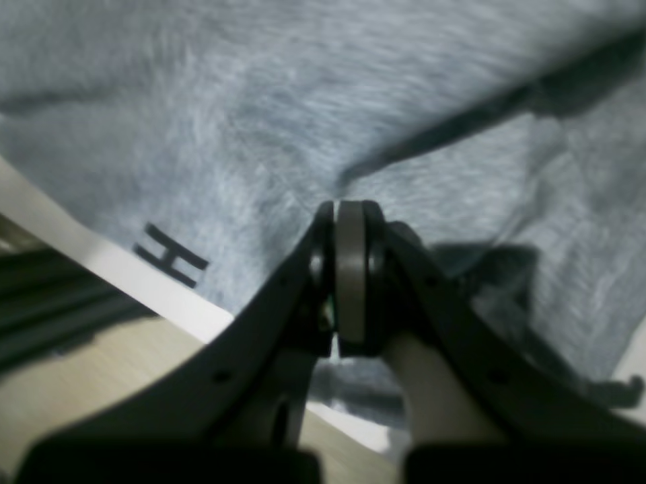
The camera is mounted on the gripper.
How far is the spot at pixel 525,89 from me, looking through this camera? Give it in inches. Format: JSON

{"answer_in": 5.9}

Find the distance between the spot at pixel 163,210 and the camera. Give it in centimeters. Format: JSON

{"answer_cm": 21.6}

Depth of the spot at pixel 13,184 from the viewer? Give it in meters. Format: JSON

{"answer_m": 0.239}

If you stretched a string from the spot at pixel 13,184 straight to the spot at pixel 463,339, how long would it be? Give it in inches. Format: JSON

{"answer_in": 11.0}

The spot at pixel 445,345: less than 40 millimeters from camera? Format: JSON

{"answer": false}

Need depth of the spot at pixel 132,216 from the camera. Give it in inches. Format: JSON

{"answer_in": 8.8}

